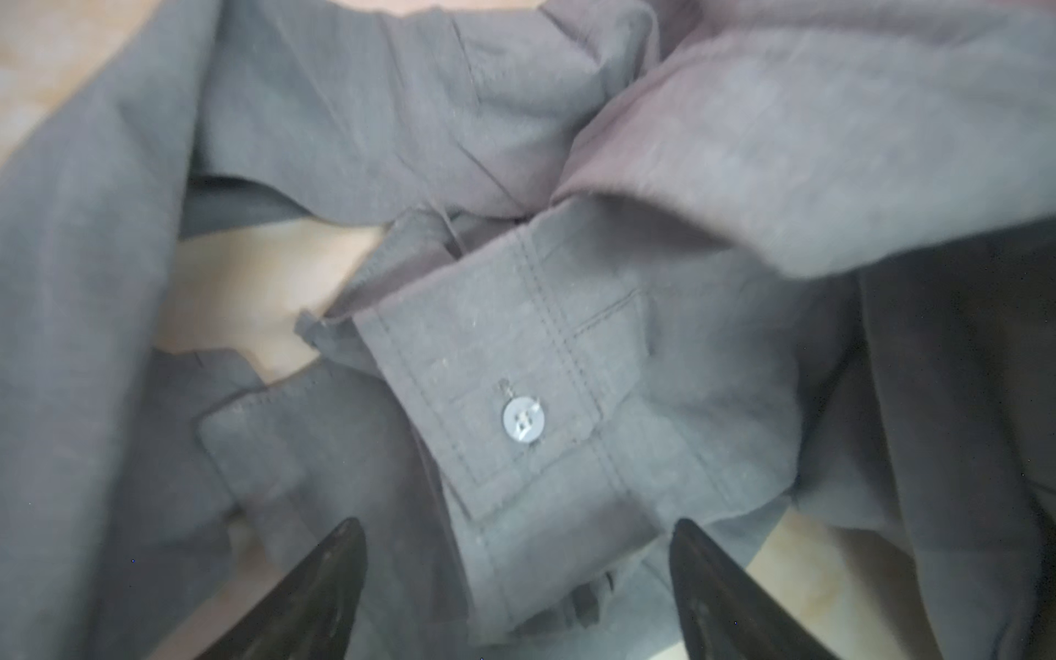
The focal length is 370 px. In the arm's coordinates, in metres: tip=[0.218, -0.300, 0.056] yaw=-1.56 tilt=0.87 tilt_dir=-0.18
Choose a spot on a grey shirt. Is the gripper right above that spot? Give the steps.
Grey shirt: pixel (661, 184)
Going straight down, the gripper lands at: (510, 544)
Offset right in the image ≈ 0.019 m
Offset up in the image ≈ 0.064 m
Image right, in the arm's axes = (cos(yaw), sin(yaw)) = (cos(-1.56), sin(-1.56)) = (0.011, -1.000)
Image up, in the arm's axes = (-sin(yaw), cos(yaw)) = (1.000, 0.011)
Move = offset right × image right + offset up × image up = 0.019 × (0.011, -1.000) + 0.064 × (1.000, 0.011) = (0.064, -0.018) m
New position = tip + move = (0.218, -0.300) + (0.064, -0.018) = (0.282, -0.318) m
Length of the move = √(0.064² + (-0.018)²) = 0.066 m
Lined up (within 0.02 m)? 0.066 ≥ 0.02, so no
